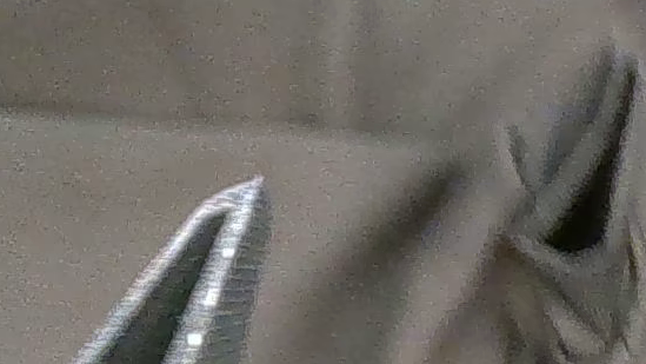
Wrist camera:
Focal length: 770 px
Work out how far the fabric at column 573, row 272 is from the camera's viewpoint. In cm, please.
About 27.2cm.

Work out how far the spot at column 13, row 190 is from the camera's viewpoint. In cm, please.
About 28.0cm.

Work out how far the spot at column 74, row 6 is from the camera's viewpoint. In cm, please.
About 28.7cm.

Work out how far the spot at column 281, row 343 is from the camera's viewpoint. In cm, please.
About 27.6cm.

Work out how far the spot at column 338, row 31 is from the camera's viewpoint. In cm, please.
About 32.2cm.

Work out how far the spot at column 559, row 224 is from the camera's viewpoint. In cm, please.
About 28.9cm.

